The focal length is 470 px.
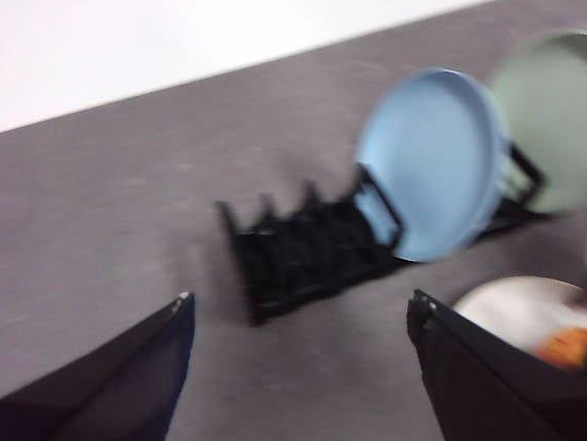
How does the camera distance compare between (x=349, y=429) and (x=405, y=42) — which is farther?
(x=405, y=42)

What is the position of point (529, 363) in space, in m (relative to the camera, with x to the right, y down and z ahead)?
(0.045, 0.027, 0.089)

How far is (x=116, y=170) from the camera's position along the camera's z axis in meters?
0.674

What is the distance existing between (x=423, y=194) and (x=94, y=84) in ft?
1.788

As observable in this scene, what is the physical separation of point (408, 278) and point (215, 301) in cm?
21.7

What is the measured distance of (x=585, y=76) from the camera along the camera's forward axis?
1.613 ft

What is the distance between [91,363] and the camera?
0.092 metres

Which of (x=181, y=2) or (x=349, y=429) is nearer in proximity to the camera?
(x=349, y=429)

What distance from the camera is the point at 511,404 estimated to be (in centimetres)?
8.1

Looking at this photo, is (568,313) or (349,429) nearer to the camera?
(349,429)

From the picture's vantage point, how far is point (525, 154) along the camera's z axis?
1.789 ft

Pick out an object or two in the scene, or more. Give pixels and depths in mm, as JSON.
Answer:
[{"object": "pale green plate", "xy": [559, 114], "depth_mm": 519}, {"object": "light blue plate", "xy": [430, 166], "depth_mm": 511}]

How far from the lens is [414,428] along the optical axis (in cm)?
42.9

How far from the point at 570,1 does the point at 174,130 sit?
76.8 centimetres

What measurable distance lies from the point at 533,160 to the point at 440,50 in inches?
13.55

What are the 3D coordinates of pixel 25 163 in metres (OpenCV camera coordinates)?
(-0.392, -0.084, 0.698)

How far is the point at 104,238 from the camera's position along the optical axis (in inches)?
23.47

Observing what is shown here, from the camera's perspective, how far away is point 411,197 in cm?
53.1
